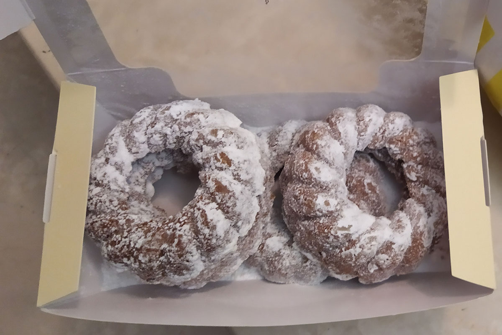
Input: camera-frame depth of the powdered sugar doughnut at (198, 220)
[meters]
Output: Approx. 0.29 m
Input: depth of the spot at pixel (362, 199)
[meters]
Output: Approx. 0.33 m
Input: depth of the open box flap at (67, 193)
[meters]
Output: Approx. 0.30 m
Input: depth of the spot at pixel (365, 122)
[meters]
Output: Approx. 0.32 m
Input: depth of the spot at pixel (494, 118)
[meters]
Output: Approx. 0.36 m
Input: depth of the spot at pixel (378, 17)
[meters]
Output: Approx. 0.34 m
